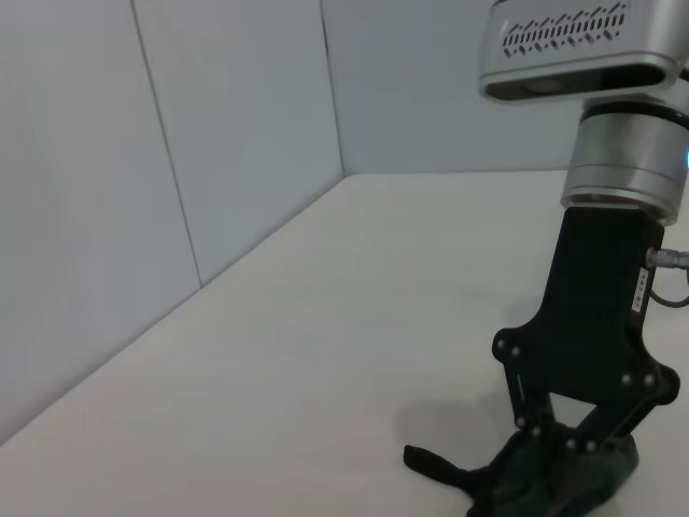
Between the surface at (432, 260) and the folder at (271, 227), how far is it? I don't see the folder anywhere in the frame.
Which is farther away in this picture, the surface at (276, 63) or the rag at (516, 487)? The surface at (276, 63)
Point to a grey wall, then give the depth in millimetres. (162, 162), 622 millimetres
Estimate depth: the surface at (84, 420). 496 millimetres
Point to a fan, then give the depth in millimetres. I can't find the fan in this picture.
